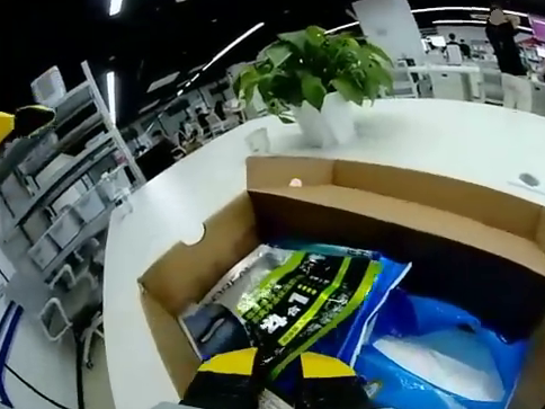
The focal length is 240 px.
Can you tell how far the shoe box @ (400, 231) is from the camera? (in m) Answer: 0.129 m
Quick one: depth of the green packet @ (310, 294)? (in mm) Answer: 142 mm
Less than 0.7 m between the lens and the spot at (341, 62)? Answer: yes
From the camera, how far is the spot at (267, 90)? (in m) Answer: 0.495 m
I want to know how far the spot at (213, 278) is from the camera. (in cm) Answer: 24.4 cm
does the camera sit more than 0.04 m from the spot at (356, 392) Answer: yes
